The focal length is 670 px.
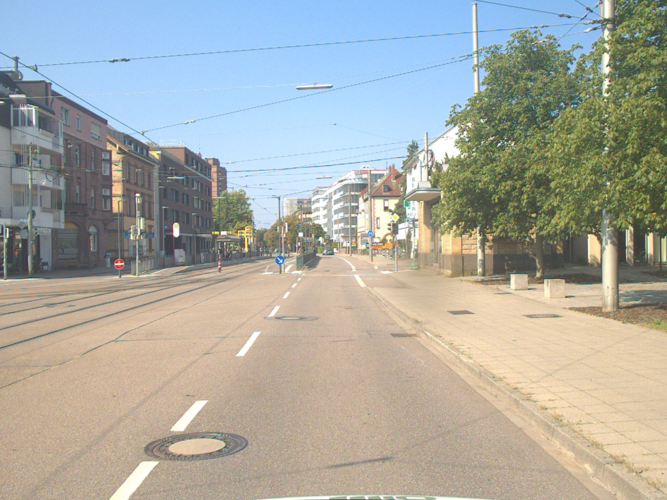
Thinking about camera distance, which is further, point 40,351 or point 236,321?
point 236,321

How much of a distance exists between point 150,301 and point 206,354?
41.3 feet

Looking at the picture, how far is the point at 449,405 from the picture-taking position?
22.4 ft

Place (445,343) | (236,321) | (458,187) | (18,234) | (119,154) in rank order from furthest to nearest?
(119,154), (18,234), (458,187), (236,321), (445,343)

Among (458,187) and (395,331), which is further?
(458,187)

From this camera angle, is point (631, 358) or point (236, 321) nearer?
point (631, 358)

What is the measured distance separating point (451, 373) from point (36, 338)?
8455 millimetres

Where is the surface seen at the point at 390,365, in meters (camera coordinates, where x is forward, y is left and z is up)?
(9.37, -0.80, -1.53)

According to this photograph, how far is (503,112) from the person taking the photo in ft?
83.4

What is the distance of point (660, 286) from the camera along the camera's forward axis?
2171cm

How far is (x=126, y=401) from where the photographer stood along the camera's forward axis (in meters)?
7.17

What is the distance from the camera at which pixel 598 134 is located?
47.1 feet

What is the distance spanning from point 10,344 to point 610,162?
12.1 m

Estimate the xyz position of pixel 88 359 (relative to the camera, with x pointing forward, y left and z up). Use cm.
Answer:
(1029, 371, -159)

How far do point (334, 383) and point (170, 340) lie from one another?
514 centimetres

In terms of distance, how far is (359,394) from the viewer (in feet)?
24.4

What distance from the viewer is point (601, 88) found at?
15.0m

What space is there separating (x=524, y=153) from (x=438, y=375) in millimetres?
18454

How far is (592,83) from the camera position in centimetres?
1468

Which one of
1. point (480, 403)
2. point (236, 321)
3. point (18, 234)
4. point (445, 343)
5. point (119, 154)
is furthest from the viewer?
point (119, 154)

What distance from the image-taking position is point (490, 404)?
6.78m

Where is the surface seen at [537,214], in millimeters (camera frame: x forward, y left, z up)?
(26889, -8190, 1371)

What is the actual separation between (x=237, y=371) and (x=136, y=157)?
2933 inches
